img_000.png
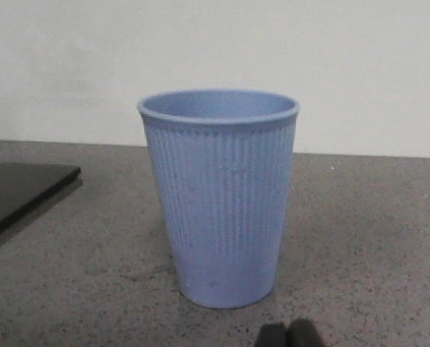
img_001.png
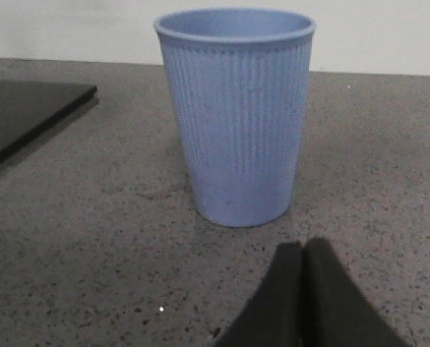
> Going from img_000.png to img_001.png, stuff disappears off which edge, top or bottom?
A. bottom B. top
B
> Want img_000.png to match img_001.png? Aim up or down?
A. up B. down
B
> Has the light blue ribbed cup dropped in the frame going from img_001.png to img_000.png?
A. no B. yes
B
